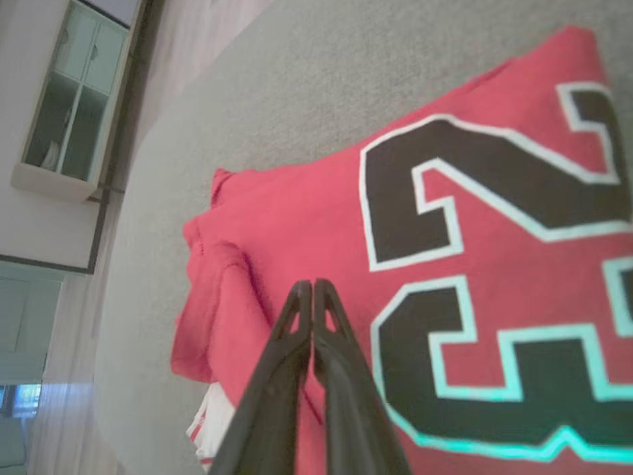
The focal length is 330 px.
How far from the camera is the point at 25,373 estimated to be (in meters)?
2.103

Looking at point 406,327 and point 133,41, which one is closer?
point 406,327

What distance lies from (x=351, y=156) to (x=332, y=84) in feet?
0.268

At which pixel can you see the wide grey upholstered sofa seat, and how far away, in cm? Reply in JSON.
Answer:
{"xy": [349, 62], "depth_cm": 17.6}

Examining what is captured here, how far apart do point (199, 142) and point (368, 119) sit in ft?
0.663

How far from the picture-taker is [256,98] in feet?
0.798

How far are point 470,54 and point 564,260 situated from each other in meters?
0.092

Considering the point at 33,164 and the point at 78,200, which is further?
the point at 78,200

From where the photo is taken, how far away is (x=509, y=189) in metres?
0.078

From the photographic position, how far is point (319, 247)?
12.0 cm

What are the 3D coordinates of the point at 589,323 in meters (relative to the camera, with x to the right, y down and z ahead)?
(0.056, 0.017, 0.066)

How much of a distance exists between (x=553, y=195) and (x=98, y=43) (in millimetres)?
2444

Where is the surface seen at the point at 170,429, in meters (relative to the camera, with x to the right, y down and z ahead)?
(-0.117, 0.153, 0.248)

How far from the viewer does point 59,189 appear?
1771 millimetres

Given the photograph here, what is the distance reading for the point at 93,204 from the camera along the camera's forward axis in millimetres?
2014

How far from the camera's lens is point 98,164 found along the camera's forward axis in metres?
1.812

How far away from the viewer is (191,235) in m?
0.201

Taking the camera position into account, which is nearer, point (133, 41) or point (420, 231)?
point (420, 231)
